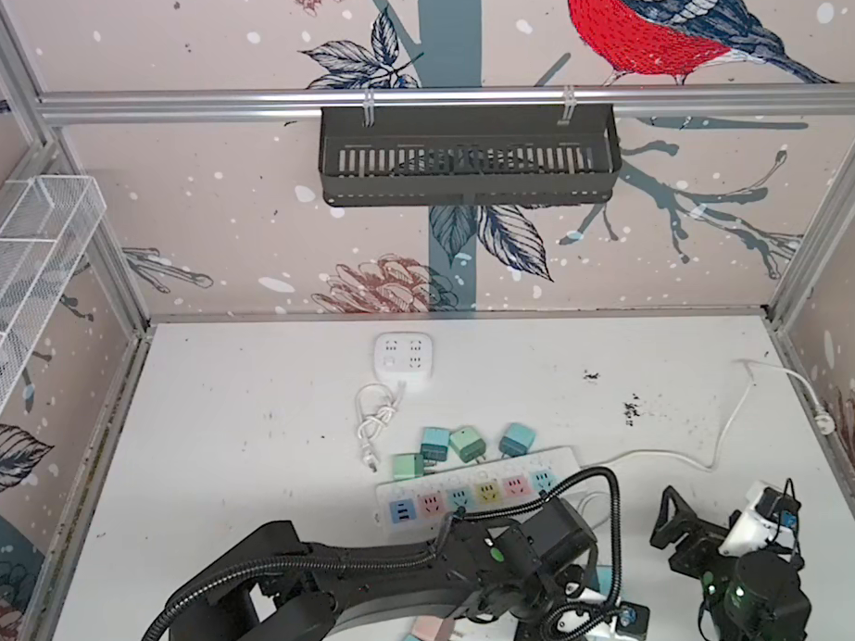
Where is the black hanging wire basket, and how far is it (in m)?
(371, 157), 0.958 m
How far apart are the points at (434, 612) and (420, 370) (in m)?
0.578
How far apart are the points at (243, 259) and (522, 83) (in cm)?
55.6
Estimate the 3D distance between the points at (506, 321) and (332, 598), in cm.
86.2
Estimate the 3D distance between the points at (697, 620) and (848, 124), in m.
0.754
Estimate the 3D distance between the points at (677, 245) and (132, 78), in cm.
89.6
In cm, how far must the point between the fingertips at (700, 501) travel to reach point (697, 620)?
14.5
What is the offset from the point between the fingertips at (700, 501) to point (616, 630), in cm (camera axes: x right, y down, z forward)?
-14.9, 10.3, -15.3
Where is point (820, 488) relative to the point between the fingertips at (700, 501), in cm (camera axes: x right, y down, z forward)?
24.5, 1.1, 16.2
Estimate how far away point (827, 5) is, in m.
0.871
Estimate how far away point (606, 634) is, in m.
0.704
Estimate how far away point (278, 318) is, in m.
1.277
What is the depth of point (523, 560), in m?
0.667
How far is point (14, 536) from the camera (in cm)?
92.3
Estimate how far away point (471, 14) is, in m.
0.890
